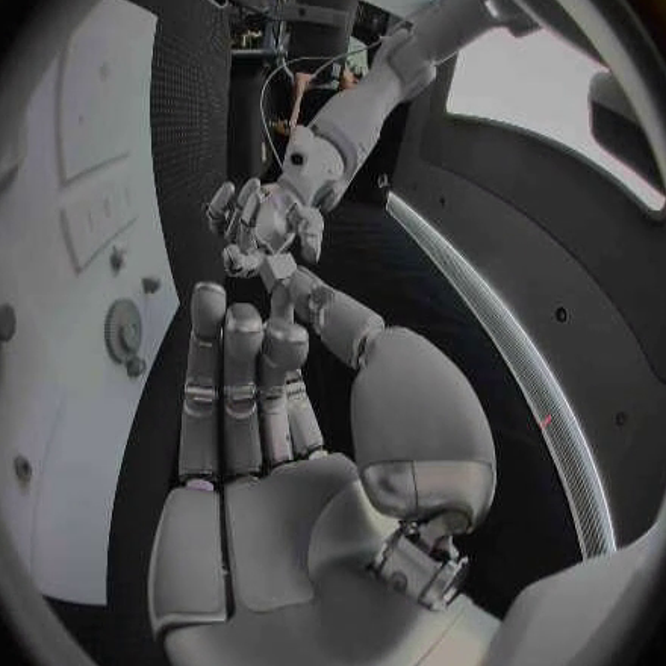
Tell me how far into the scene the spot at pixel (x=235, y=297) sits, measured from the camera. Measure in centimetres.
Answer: 91.8 centimetres.
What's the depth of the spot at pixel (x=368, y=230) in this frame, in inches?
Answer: 68.8 inches.
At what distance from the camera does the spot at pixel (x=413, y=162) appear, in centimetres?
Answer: 158.0 centimetres.
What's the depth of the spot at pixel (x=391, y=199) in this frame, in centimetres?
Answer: 209.6 centimetres.
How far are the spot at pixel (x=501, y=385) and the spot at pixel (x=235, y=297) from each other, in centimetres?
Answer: 155.9 centimetres.
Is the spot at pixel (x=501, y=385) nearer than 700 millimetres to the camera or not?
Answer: No.
